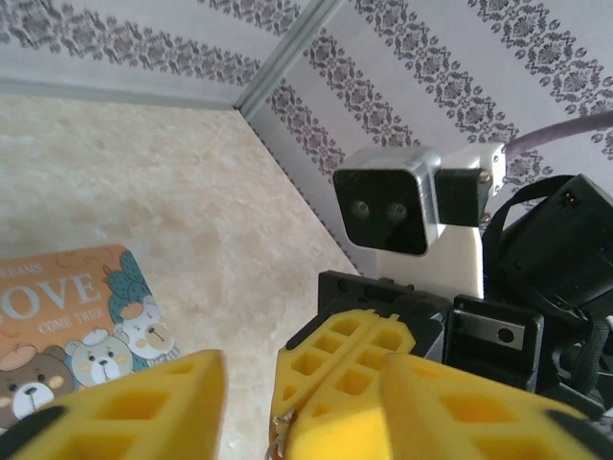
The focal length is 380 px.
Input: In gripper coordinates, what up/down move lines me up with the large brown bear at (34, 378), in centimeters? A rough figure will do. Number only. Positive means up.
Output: -12
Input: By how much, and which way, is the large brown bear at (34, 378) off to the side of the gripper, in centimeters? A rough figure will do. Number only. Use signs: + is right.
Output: -18
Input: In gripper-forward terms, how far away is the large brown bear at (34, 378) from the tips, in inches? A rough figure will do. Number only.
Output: 4
